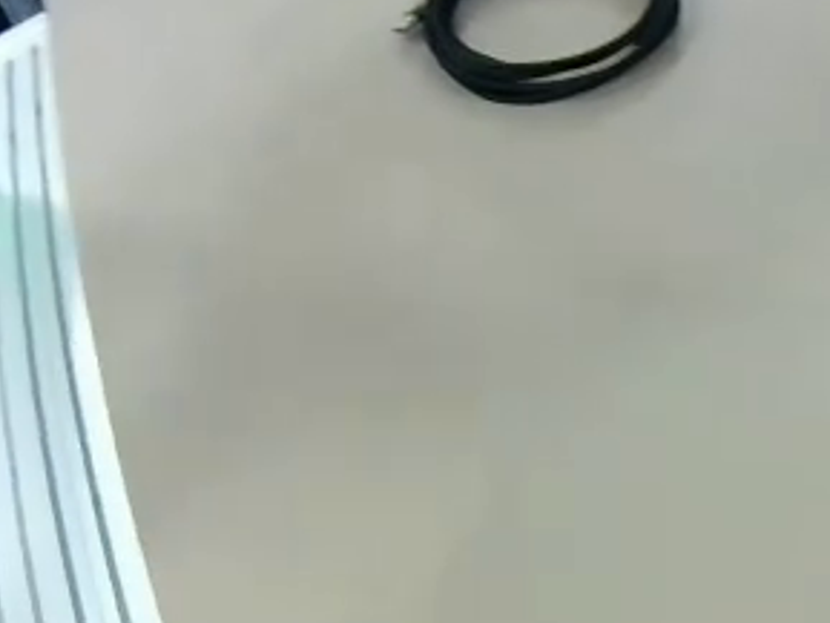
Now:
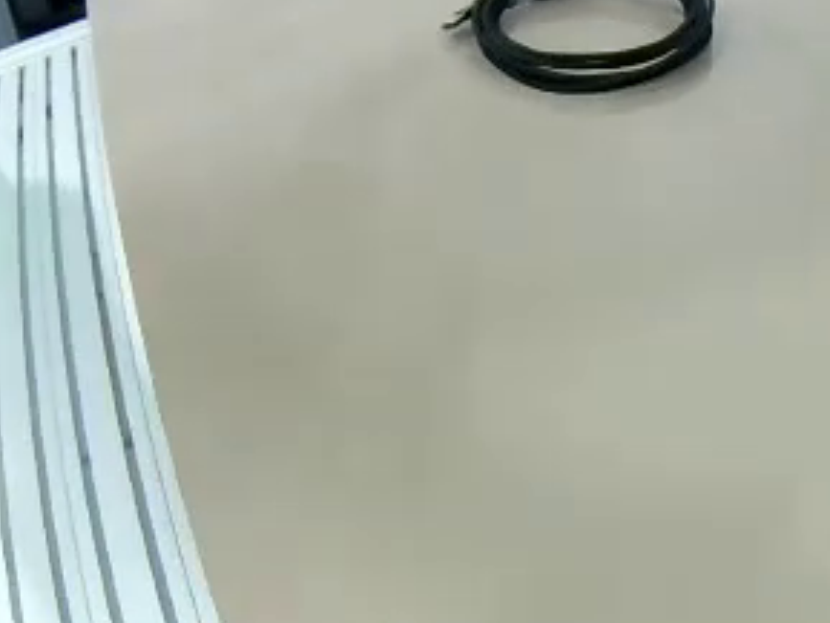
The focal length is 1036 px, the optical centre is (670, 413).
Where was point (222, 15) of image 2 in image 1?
[178, 25]
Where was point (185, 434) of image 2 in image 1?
[157, 540]
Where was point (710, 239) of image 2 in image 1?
[670, 278]
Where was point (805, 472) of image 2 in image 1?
[757, 560]
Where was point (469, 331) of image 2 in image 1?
[421, 409]
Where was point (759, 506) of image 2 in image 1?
[708, 603]
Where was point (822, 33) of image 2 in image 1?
out of view
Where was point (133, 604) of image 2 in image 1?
out of view
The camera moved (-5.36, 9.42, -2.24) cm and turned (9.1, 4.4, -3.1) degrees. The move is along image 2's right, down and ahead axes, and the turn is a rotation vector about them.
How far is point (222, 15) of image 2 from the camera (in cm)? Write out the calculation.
In image 1: (178, 25)
Lens distortion: too large to triangulate
Depth by eye ≈ 63.6 cm
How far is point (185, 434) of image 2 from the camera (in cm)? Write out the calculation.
In image 1: (157, 540)
Lens distortion: too large to triangulate
Depth by eye ≈ 39.6 cm
